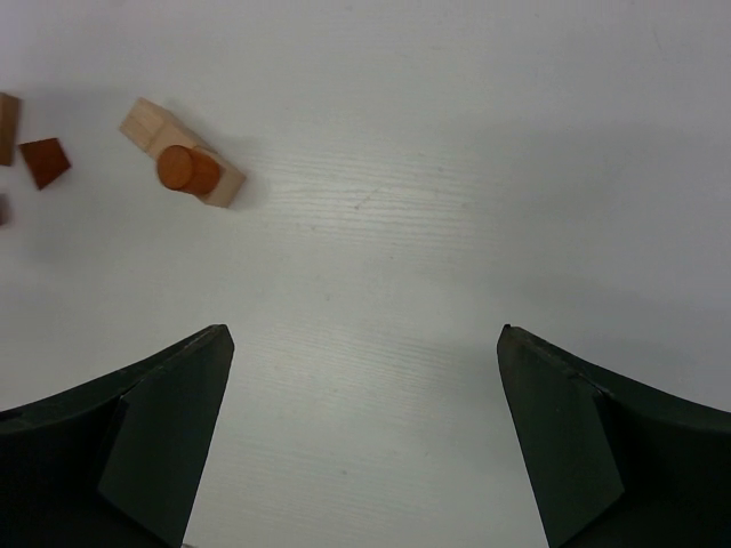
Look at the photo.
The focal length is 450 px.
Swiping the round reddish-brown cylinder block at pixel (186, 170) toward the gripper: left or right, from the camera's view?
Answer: Right
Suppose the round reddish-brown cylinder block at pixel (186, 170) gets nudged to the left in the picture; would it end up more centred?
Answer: No
